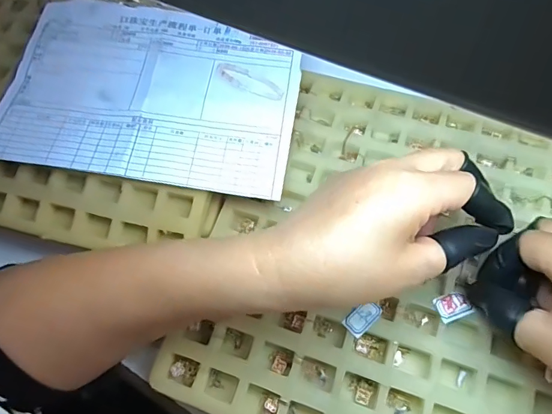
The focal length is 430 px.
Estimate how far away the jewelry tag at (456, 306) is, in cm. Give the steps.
Edge pixels: (438, 313), (467, 300)
Actual size ≈ 2.0 cm
Size in pixels = sqrt((467 - 438)^2 + (313 - 300)^2) = 32 px
Depth = focal length * actual size / size in pixels = 430 * 2.0 / 32 = 26.9 cm
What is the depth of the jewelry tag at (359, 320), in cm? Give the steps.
Edge pixels: (349, 332), (377, 304)
Actual size ≈ 2.5 cm
Size in pixels = sqrt((377 - 349)^2 + (332 - 304)^2) = 40 px
Depth = focal length * actual size / size in pixels = 430 * 2.5 / 40 = 26.9 cm
